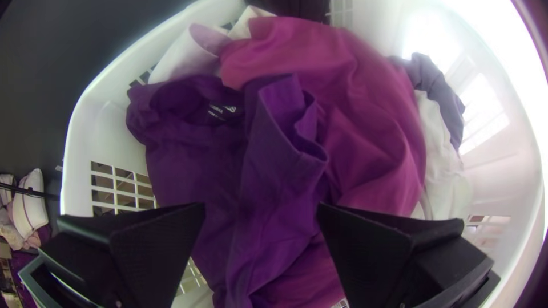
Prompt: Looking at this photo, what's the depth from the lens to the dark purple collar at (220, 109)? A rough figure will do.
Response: 18 cm

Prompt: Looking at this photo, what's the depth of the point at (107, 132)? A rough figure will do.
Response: 21 cm

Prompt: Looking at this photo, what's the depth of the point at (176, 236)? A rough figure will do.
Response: 8 cm

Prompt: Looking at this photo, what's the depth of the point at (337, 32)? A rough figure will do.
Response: 17 cm

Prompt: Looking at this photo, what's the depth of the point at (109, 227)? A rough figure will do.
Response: 4 cm

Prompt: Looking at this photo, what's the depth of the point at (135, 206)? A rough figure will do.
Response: 23 cm

